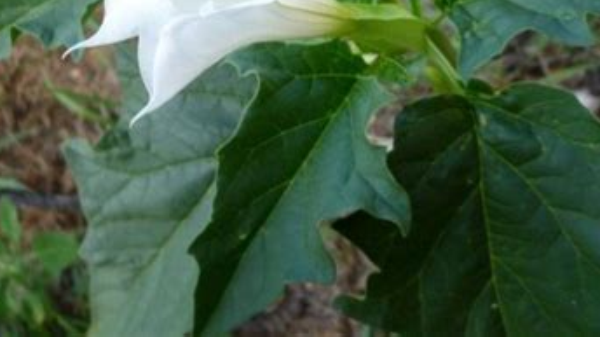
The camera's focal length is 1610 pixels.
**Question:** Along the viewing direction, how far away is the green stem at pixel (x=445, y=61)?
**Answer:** 0.451 metres

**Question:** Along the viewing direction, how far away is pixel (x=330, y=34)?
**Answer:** 0.420 metres

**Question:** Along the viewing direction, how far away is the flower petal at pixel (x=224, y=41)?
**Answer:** 0.384 metres

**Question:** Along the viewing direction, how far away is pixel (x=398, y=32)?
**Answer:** 0.434 metres

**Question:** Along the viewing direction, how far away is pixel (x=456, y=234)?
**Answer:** 0.455 metres

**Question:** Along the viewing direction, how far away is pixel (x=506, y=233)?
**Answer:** 0.453 metres

